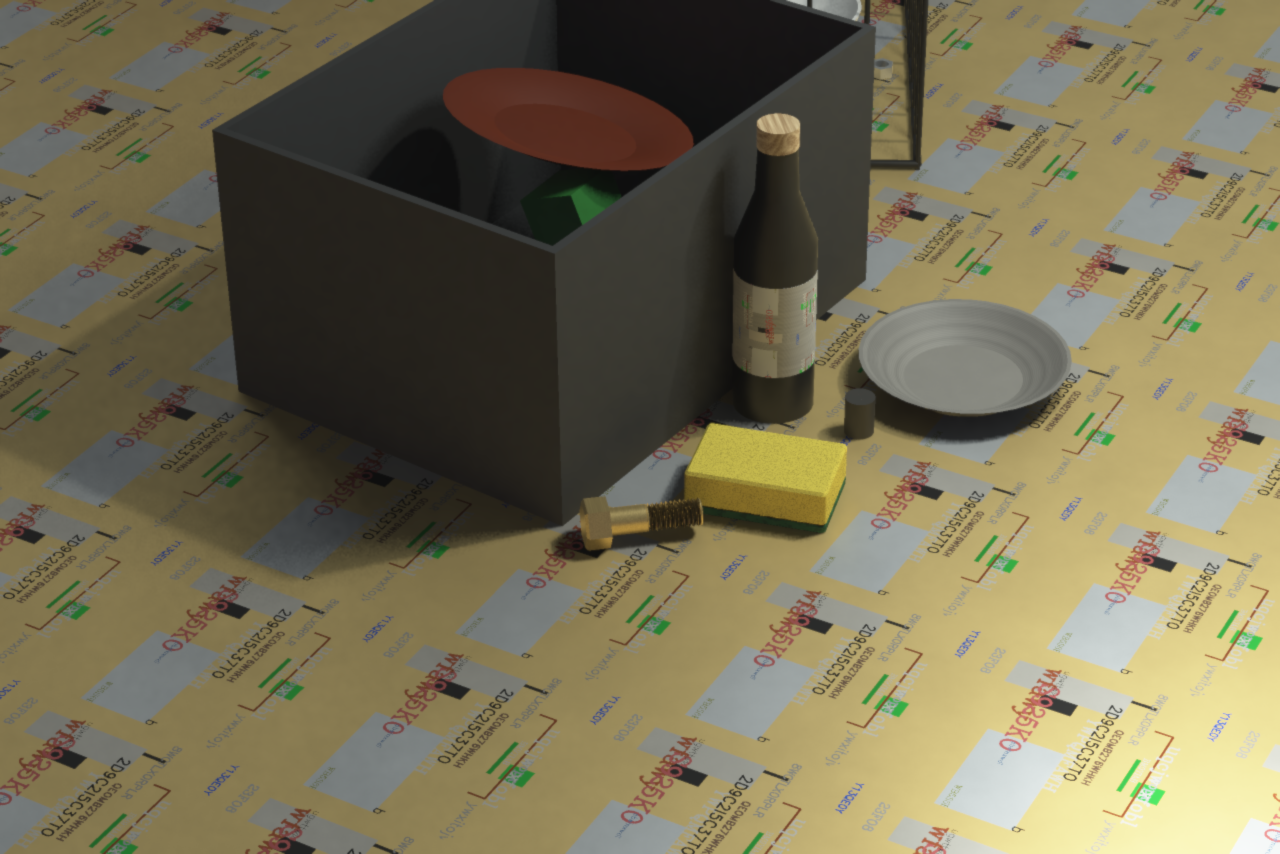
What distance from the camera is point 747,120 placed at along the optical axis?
209.8cm

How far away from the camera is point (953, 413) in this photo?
216.3 cm

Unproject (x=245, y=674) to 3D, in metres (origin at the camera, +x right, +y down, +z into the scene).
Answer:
(-0.256, 0.161, 1.934)

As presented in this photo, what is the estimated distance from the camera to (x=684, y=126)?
2.253 m

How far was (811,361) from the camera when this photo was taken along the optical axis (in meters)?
2.159

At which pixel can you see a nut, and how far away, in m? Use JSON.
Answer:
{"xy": [883, 69], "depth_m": 2.612}

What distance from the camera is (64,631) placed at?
1974 mm

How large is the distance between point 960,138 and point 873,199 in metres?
0.131

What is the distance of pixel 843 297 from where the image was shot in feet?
7.591

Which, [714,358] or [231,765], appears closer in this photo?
[231,765]

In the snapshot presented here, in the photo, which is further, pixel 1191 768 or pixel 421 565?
pixel 421 565

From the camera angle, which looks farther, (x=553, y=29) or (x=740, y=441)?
(x=553, y=29)

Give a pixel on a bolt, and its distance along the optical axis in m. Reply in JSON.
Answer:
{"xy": [633, 519], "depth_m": 2.037}

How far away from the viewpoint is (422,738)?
1879mm

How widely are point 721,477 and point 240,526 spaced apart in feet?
1.104

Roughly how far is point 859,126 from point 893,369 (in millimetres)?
187

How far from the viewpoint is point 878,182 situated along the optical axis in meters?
2.465

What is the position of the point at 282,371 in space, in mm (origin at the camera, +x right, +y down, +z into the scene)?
(-261, -40, 2170)

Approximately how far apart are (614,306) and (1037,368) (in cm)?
36.4
